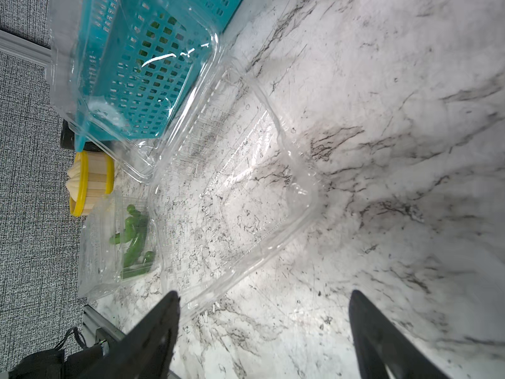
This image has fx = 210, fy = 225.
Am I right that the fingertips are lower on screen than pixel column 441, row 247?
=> yes
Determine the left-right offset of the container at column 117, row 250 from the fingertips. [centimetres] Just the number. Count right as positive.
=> -22.3
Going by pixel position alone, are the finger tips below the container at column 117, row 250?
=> yes
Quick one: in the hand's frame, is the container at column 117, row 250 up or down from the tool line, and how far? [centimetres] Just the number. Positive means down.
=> +14.0
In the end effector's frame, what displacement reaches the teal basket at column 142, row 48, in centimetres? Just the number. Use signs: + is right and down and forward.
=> -13.0, -10.7, +19.6
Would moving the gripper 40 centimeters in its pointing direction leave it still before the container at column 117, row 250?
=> no
